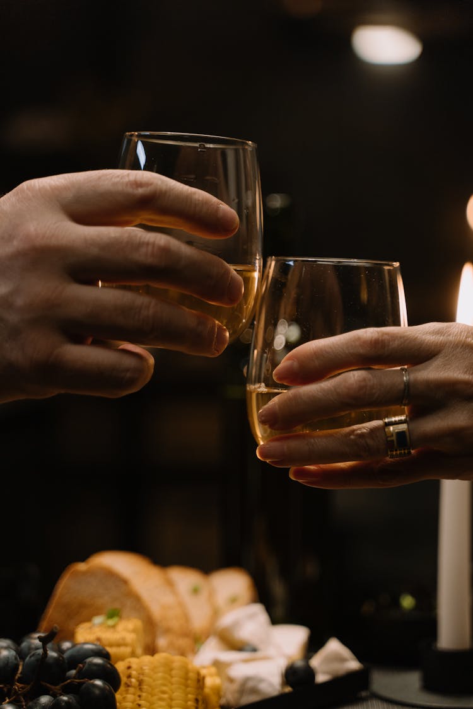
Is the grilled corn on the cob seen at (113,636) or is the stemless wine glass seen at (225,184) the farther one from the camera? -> The grilled corn on the cob.
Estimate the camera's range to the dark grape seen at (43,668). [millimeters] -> Its depth is about 735 mm.
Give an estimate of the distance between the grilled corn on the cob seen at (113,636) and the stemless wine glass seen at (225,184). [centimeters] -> Roughly 34.8 cm in a straight line.
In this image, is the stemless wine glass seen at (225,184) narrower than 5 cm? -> no
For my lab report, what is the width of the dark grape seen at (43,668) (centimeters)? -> I'd put it at 2.0 cm.
